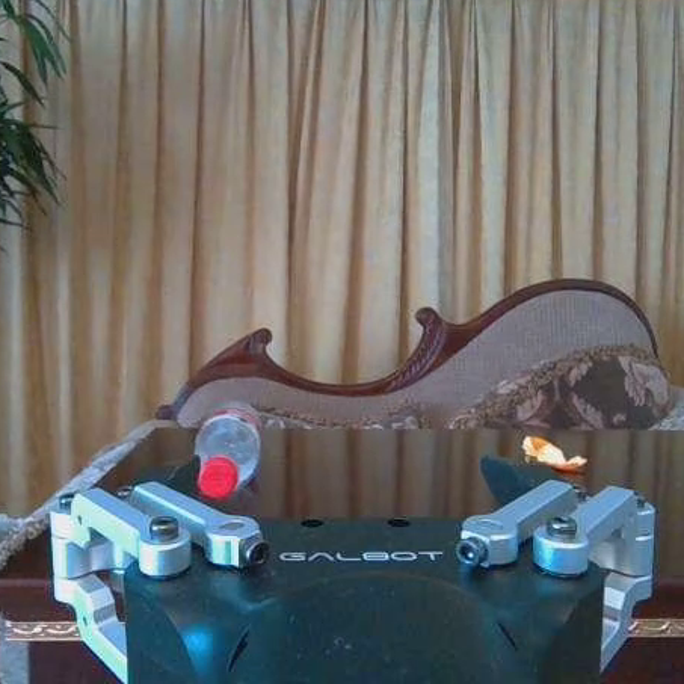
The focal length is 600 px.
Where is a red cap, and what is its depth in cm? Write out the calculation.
Pixel: (221, 473)
Opposite edges: (218, 456), (218, 497)
Size in the image = 497 − 456 = 41 px
Physical size ≈ 3.4 cm
Distance = focal length × physical size / size in the image = 600 × 3.4 / 41 = 49.8 cm
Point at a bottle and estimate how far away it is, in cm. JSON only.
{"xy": [227, 438], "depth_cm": 56.4}
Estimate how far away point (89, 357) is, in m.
2.480
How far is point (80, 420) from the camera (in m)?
2.470
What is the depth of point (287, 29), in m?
2.474
